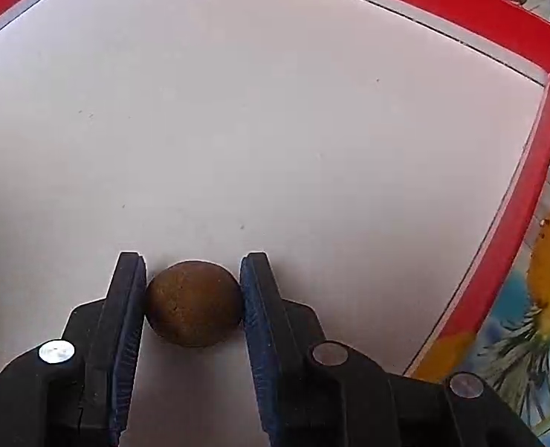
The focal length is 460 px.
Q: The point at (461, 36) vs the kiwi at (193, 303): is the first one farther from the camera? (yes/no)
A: Yes
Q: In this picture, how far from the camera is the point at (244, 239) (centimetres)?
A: 14.0 centimetres
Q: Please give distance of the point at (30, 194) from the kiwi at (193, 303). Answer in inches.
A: 3.3 inches
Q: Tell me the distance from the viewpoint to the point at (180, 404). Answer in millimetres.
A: 119 millimetres
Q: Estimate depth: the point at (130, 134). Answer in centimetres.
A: 16.1 centimetres
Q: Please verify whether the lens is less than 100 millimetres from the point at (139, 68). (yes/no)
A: No
